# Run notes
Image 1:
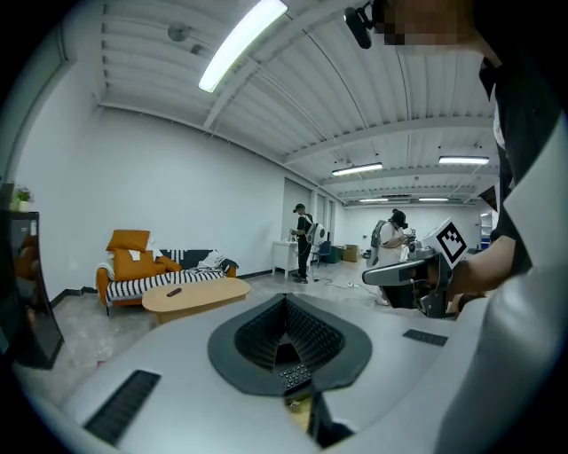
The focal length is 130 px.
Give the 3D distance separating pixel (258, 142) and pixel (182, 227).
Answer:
2.19 metres
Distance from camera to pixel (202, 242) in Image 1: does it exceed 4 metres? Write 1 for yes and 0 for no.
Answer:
0
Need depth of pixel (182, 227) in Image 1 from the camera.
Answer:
1.80 metres
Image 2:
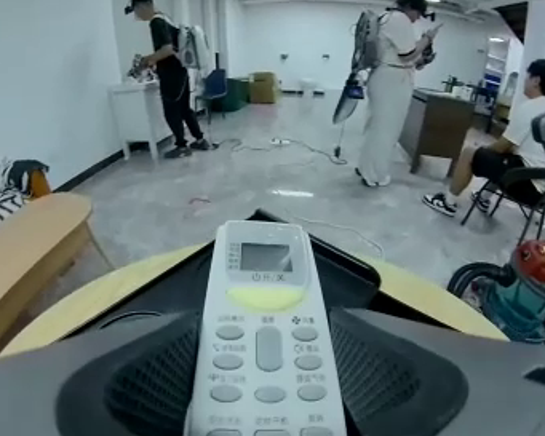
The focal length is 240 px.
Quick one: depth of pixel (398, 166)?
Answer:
2.32 metres
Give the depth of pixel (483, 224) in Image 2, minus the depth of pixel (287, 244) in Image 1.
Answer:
-1.41 metres
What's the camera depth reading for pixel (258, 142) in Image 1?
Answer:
2.49 metres
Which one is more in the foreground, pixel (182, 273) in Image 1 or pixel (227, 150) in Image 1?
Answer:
Pixel (182, 273) in Image 1
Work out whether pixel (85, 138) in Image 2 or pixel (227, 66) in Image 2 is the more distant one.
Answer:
Pixel (227, 66) in Image 2
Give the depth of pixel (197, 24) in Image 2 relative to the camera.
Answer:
3.50 metres
